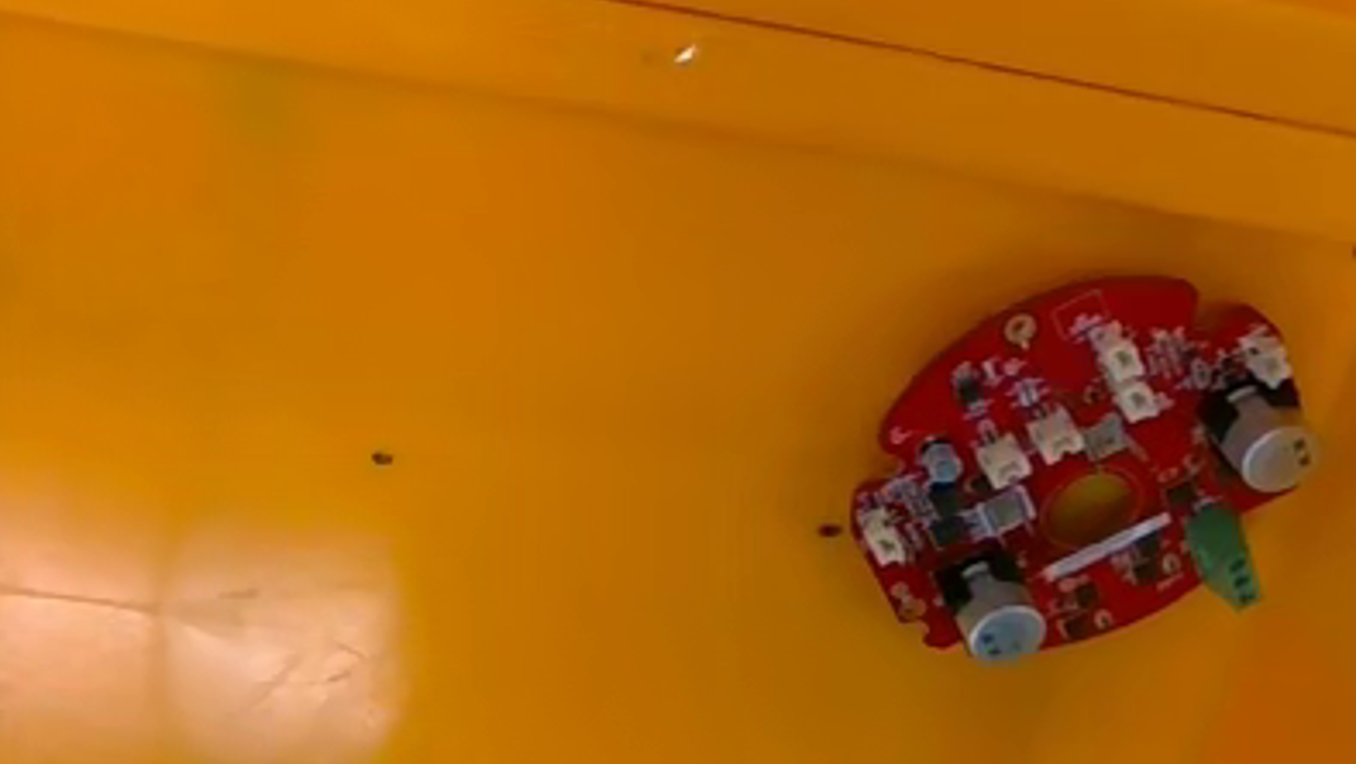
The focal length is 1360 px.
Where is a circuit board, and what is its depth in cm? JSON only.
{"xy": [1092, 459], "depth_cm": 27.1}
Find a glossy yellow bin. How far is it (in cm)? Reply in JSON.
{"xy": [404, 39], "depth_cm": 18.0}
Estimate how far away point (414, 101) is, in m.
0.25
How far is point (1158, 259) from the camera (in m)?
0.27
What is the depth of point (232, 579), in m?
0.29
